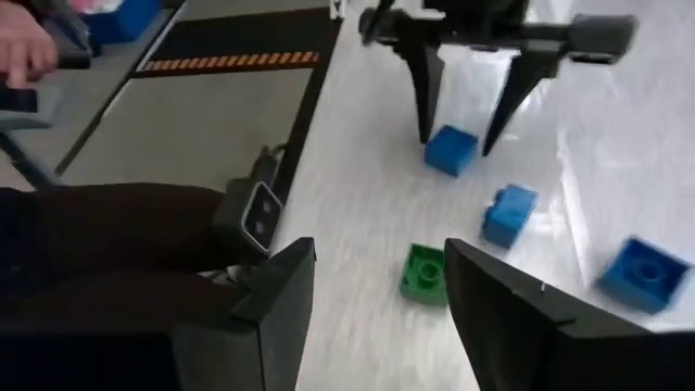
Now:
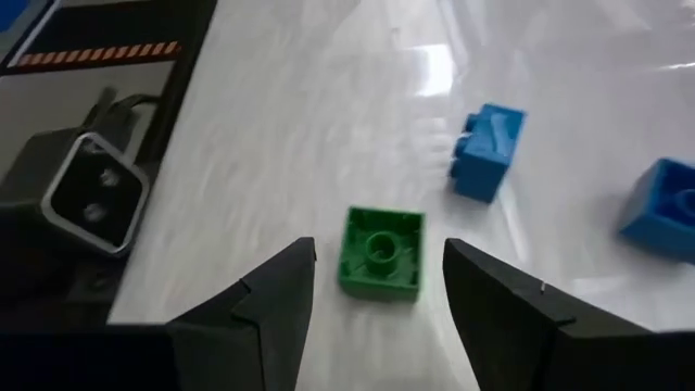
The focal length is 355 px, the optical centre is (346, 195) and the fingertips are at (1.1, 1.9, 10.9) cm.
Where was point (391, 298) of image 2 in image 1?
[432, 302]
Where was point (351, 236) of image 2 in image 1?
[410, 261]
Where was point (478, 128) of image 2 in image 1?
[503, 199]
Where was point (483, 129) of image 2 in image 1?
[506, 200]
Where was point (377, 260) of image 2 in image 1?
[425, 278]
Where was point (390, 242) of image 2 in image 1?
[435, 268]
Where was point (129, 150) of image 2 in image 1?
[271, 183]
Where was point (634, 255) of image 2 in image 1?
[604, 300]
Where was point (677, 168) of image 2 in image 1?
[639, 246]
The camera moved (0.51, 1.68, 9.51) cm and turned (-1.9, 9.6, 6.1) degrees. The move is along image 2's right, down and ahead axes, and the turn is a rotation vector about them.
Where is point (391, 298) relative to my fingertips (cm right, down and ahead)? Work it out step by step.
Same point in image 1: (432, 302)
Lens distortion: small, but the shift is too small to rely on once the turn is undone
Depth ≈ 14.4 cm
Right of the camera = (x - centre x) × depth / focal length = (391 - 346) × 14.4 / 355 = 1.8 cm
Down from the camera = (y - centre y) × depth / focal length = (298 - 195) × 14.4 / 355 = 4.2 cm
From the fingertips = (right, down, depth) - fingertips = (1.8, 4.2, 14.4) - (1.1, 1.9, 10.9) = (0.7, 2.3, 3.5) cm
Between the fingers? no
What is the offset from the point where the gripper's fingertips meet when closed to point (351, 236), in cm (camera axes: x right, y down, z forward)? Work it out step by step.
Same point in image 1: (410, 261)
Lens distortion: small
Without the rotation = (410, 261) rotated by (1.9, -9.6, -6.1) degrees = (356, 244)
Shift in y = 244 - 236 = 8 px, too small to triangulate
Depth ≈ 14.6 cm
Right of the camera = (x - centre x) × depth / focal length = (351 - 346) × 14.6 / 355 = 0.2 cm
Down from the camera = (y - centre y) × depth / focal length = (236 - 195) × 14.6 / 355 = 1.7 cm
From the fingertips = (right, down, depth) - fingertips = (0.2, 1.7, 14.6) - (1.1, 1.9, 10.9) = (-0.9, -0.2, 3.7) cm
Between the fingers? no
